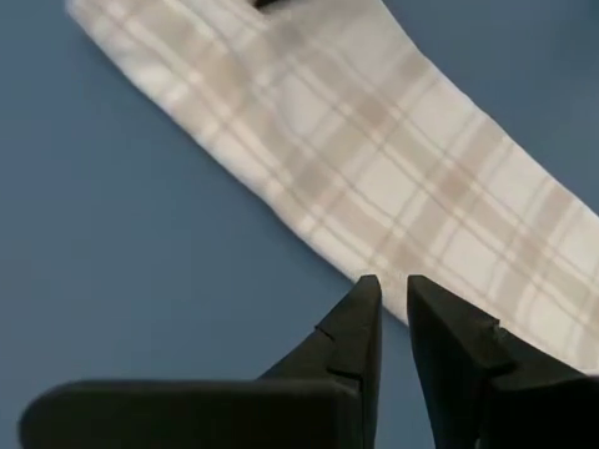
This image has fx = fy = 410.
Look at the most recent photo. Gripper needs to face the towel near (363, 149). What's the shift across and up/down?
That's 4 mm left and 10 mm up.
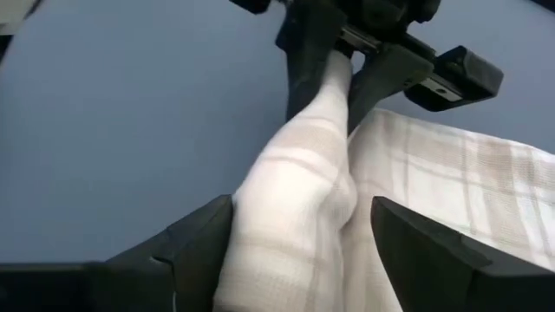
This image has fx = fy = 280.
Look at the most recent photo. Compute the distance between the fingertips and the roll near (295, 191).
My estimate: 7 mm.
